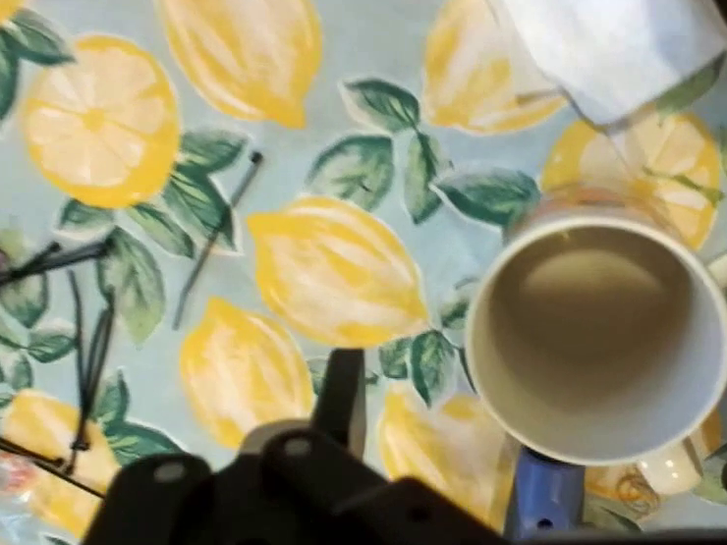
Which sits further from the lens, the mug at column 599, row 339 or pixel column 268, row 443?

The farther one is the mug at column 599, row 339.

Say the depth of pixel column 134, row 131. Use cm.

The camera is 35.3 cm from pixel column 134, row 131.

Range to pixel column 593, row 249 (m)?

Around 0.310 m.

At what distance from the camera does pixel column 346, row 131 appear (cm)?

Its depth is about 32.7 cm.

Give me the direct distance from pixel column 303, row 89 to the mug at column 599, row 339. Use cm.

Around 17.4 cm.

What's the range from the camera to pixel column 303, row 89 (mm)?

The depth is 327 mm.

